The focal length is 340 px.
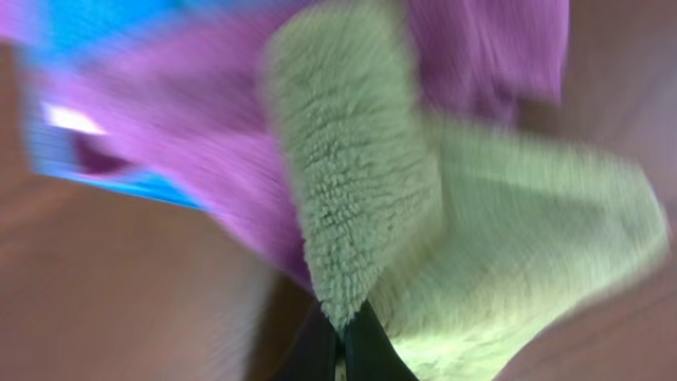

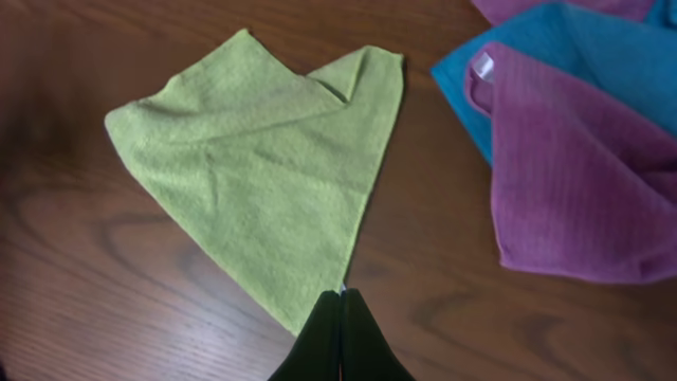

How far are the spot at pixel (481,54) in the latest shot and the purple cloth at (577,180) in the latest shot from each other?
14.3cm

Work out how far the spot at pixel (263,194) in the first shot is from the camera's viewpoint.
19.2cm

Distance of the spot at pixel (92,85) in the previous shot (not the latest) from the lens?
17.4cm

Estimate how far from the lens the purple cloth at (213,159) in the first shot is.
18.4cm

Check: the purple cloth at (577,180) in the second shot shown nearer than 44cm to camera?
Yes

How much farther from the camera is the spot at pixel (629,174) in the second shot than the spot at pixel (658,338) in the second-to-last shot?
5.6cm

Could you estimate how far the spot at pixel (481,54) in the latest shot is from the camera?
32.6cm

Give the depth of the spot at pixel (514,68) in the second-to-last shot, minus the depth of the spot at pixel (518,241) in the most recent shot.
-12.5cm

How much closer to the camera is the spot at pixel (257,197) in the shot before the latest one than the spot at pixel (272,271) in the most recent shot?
13.5cm

